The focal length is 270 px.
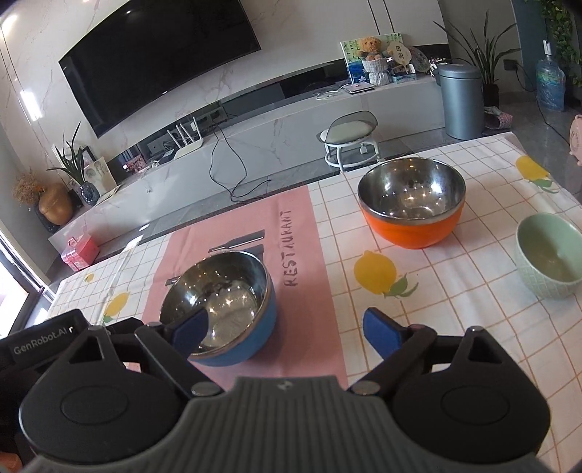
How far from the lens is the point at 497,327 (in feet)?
0.61

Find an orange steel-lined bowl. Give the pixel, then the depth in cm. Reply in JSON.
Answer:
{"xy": [413, 207], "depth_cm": 29.6}

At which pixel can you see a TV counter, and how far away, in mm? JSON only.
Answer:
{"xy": [255, 146], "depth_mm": 1370}

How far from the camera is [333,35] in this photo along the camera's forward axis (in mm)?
1172

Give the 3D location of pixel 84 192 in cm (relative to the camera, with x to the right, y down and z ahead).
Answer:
(-145.7, -38.2, 155.3)

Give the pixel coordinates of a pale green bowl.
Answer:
(549, 262)

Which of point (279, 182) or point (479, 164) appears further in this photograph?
point (279, 182)

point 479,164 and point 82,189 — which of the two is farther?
point 82,189

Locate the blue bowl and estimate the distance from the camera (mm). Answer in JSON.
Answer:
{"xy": [222, 309], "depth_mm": 274}

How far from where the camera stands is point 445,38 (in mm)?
1101

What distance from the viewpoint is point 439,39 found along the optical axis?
3.653 ft

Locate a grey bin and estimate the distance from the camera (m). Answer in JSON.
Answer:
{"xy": [460, 102], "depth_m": 1.004}

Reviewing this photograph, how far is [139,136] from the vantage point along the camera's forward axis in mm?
1507

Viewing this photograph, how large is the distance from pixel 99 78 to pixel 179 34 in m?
0.58

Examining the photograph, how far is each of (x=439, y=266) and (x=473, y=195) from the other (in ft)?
0.47

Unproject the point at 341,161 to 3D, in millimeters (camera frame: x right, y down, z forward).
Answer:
(239, -365, 1144)

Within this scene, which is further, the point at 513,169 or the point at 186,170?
the point at 186,170

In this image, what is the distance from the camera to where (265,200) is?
0.49 m

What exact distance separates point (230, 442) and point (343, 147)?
3.980 ft

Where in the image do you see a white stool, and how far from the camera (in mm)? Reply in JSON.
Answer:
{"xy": [349, 135], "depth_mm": 1085}

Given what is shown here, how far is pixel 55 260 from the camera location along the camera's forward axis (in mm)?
1802

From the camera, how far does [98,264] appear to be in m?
0.58

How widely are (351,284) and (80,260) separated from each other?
195.2 cm
